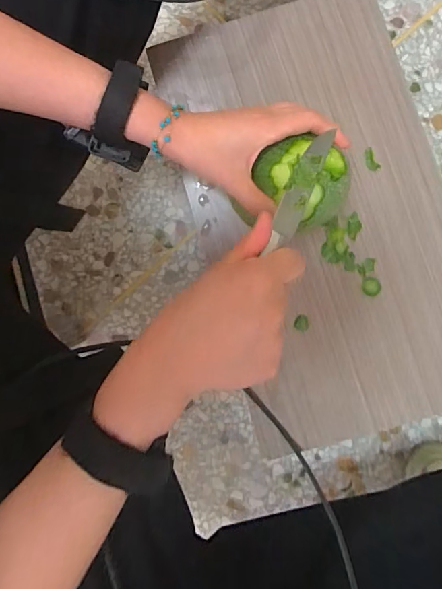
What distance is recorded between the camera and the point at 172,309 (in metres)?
0.283

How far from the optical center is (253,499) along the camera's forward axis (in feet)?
2.164

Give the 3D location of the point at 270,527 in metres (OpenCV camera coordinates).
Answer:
(0.050, 0.206, 0.502)

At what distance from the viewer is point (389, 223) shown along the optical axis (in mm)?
463

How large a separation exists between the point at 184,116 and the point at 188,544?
0.350 meters

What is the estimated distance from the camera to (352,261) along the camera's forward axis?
46.5cm

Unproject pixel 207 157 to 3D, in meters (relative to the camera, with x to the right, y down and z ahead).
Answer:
(-0.010, -0.115, 0.303)

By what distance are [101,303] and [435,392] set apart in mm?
432

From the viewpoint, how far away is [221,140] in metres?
0.298

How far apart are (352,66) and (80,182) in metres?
0.411

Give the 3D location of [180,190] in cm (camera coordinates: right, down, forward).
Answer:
(-5.8, -17.1, 59.1)

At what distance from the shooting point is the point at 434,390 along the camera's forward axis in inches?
19.14

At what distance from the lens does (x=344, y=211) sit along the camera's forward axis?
45.5 centimetres

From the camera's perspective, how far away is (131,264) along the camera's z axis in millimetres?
616

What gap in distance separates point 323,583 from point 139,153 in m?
0.403

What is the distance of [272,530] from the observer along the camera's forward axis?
49.5 cm
